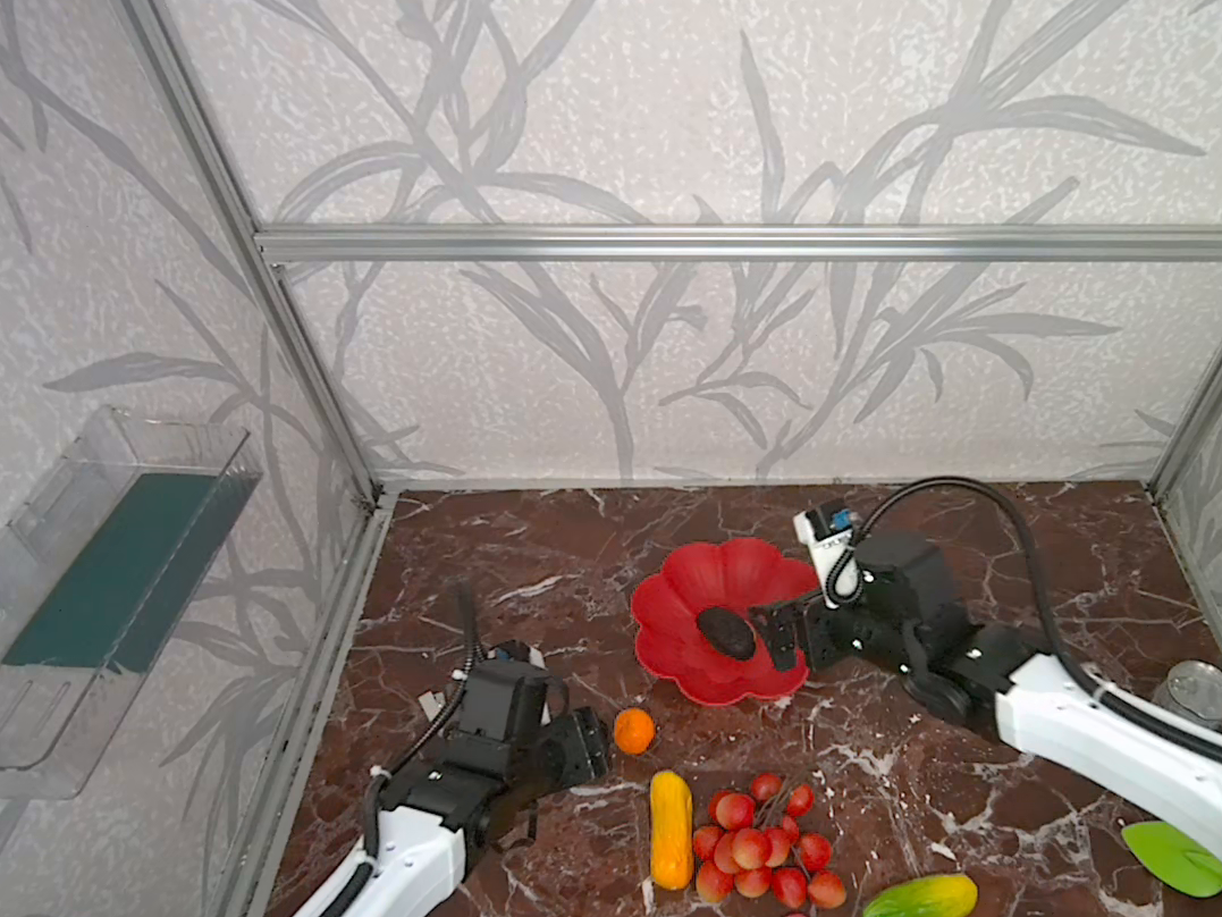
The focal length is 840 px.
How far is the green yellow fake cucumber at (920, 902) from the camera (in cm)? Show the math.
Actual span ~ 11.9 cm
Edge pixels: (863, 914), (978, 891)
Span in the image = sqrt((978 - 863)**2 + (914 - 891)**2) = 117 px
Depth = focal length * actual span / span in the image = 840 * 11.9 / 117 = 85.4 cm
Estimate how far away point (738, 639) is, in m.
1.016
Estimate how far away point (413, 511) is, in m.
1.216
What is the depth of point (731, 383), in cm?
114.9
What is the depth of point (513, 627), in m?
1.082
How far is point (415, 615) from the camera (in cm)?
109.6
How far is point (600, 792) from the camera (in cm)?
93.4
